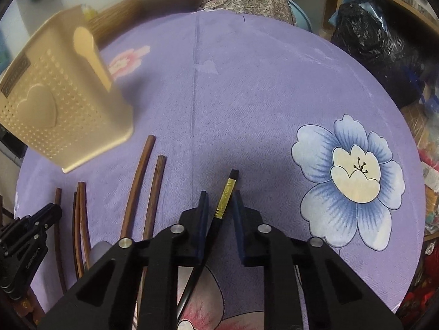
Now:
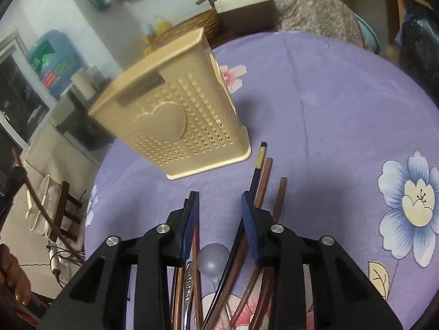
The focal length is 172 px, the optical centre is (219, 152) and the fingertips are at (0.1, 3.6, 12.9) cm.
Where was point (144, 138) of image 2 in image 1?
[28, 128]
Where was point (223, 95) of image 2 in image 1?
[87, 69]
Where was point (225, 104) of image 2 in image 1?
[90, 79]
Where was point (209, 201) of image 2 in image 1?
[94, 192]
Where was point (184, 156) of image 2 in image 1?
[66, 144]
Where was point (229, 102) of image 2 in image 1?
[97, 76]
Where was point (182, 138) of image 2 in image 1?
[57, 123]
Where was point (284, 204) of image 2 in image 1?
[165, 189]
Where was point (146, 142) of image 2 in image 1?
[31, 133]
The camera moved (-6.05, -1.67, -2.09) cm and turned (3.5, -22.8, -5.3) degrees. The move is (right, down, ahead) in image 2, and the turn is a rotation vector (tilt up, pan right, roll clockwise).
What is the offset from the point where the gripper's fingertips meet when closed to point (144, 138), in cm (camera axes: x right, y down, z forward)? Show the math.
In image 1: (28, 128)
Lens distortion: too large to triangulate
Depth ~ 18.0 cm
Right of the camera ~ -8.4 cm
Down from the camera ~ -1.6 cm
From the fingertips = (right, down, depth) - fingertips = (-8.4, -1.6, 18.0) - (0.1, 3.6, 12.9) = (-8.5, -5.2, 5.1) cm
Between the fingers? no
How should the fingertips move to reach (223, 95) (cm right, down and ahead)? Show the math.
In image 1: (87, 69)
Lens distortion: too large to triangulate
Depth ~ 15.4 cm
Right of the camera ~ 0.4 cm
Down from the camera ~ -5.3 cm
From the fingertips = (right, down, depth) - fingertips = (0.4, -5.3, 15.4) - (0.1, 3.6, 12.9) = (0.3, -8.9, 2.5) cm
Between the fingers? no
